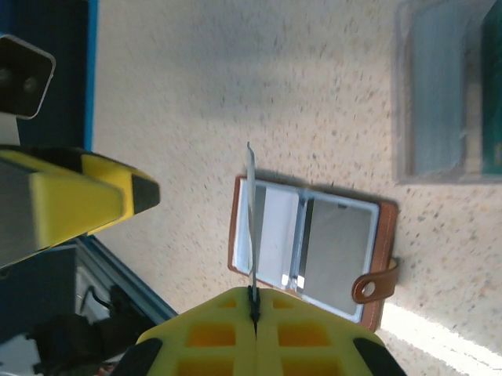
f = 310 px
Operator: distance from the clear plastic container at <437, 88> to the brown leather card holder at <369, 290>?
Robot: approx 128 millimetres
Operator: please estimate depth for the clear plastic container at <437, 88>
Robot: Maybe 151 millimetres.
